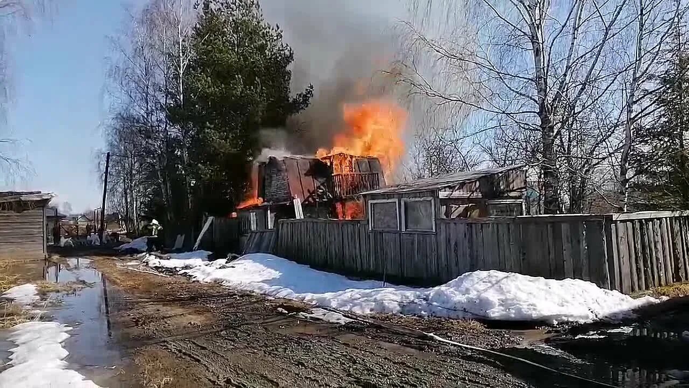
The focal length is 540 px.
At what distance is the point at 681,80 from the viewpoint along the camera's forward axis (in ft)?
39.1

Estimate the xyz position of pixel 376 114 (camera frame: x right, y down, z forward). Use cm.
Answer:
(146, -360, 2455)

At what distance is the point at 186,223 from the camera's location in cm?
2966

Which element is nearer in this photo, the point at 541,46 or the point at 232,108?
the point at 541,46

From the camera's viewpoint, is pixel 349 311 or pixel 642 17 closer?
pixel 349 311

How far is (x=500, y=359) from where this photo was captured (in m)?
6.38

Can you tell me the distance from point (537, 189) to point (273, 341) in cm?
868

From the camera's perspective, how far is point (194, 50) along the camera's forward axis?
91.3 feet

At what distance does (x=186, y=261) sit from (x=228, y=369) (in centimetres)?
1531

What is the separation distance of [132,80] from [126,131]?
780 cm

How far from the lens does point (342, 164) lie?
24391 millimetres

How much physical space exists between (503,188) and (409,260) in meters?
3.03

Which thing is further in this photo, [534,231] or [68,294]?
[68,294]

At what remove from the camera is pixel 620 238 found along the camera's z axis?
9284mm

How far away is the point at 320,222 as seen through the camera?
16313 millimetres

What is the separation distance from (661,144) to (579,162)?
1.97m

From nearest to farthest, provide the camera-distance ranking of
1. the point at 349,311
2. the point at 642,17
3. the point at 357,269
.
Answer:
the point at 349,311 < the point at 642,17 < the point at 357,269

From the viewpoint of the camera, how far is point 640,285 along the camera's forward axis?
31.3ft

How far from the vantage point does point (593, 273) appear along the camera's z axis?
9.23 metres

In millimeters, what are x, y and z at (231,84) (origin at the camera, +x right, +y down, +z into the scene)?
(-5554, -5355, 26570)

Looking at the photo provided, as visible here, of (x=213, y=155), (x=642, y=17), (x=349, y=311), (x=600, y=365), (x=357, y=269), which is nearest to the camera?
(x=600, y=365)

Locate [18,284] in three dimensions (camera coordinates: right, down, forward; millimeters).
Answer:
(-9648, 2674, 16055)

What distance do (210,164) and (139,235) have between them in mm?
19420
